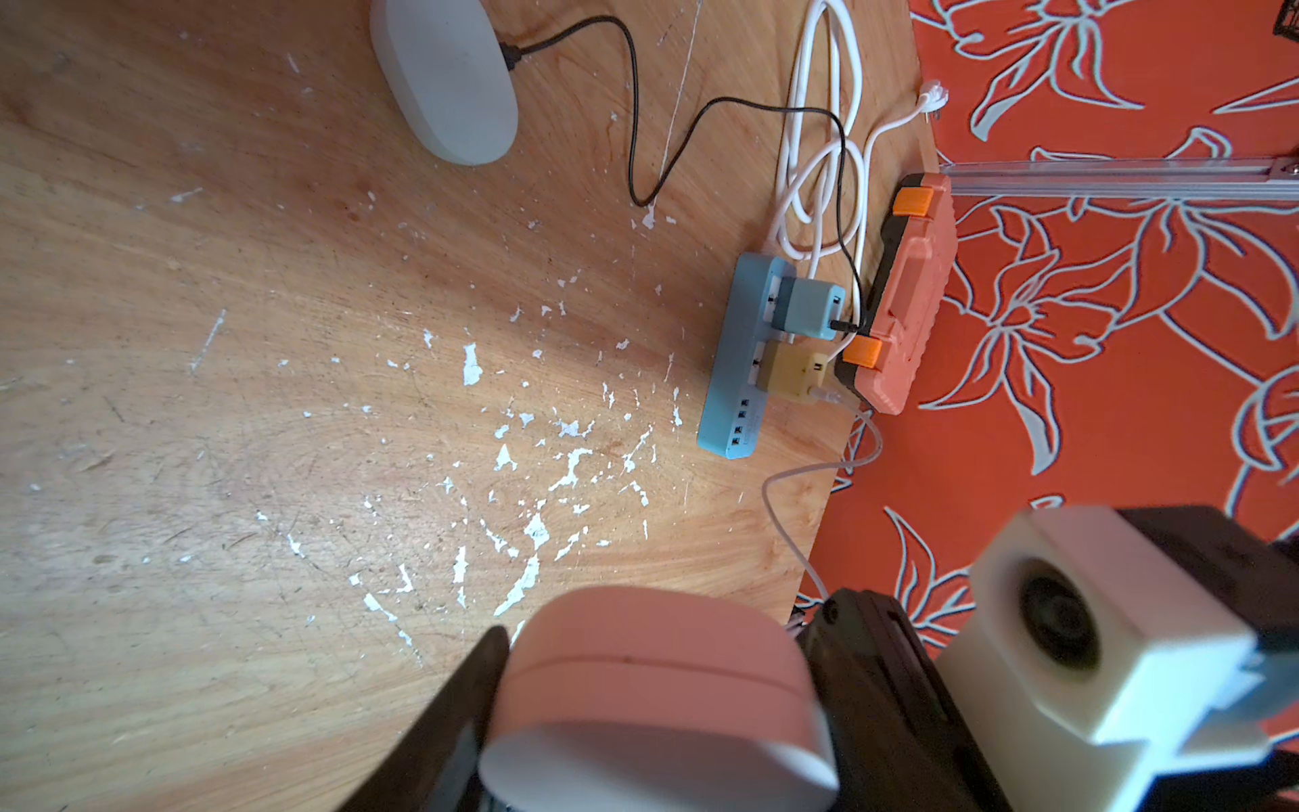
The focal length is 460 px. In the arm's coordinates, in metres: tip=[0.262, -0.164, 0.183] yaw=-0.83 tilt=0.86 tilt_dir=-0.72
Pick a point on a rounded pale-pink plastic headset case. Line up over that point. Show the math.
Rounded pale-pink plastic headset case: at (653, 695)
Going straight down, the gripper lands at: (368, 418)
Offset right in the image ≈ -0.019 m (measured in the arm's xy plane; from this camera angle, the point appears right of the landing spot)
Offset up in the image ≈ 0.020 m (measured in the arm's xy plane; from this camera angle, the point appears below the landing spot)
Image right, in the arm's axes = (cos(yaw), sin(yaw)) = (cos(-0.83), sin(-0.83)) = (0.675, -0.738)
Image up, in the arm's axes = (-sin(yaw), cos(yaw)) = (0.738, 0.675)
Move = offset right × image right + offset up × image up = -0.019 × (0.675, -0.738) + 0.020 × (0.738, 0.675) = (0.002, 0.028) m
Target = tip + move = (0.262, -0.164) + (0.002, 0.028) = (0.264, -0.136) m
Distance to move = √(0.002² + 0.028²) = 0.028 m
Already lined up (within 0.02 m)? 0.028 ≥ 0.02, so no
